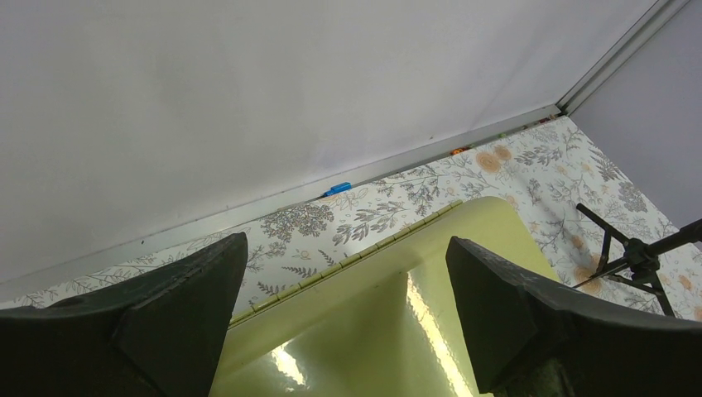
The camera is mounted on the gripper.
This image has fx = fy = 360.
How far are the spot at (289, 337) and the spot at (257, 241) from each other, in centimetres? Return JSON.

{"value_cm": 24}

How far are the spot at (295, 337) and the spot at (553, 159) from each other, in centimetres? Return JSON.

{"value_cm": 57}

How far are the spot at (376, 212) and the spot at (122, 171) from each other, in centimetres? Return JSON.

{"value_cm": 26}

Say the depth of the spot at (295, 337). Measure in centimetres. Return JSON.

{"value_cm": 14}

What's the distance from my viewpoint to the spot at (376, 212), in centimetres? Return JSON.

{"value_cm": 43}

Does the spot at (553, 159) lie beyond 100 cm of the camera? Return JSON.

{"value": false}

